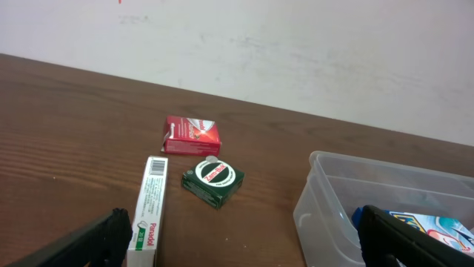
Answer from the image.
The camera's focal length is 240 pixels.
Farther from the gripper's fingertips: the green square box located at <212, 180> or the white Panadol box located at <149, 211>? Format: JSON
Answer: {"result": "green square box"}
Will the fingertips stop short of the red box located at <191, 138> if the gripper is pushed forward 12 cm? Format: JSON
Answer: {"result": true}
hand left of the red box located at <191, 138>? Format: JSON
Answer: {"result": false}
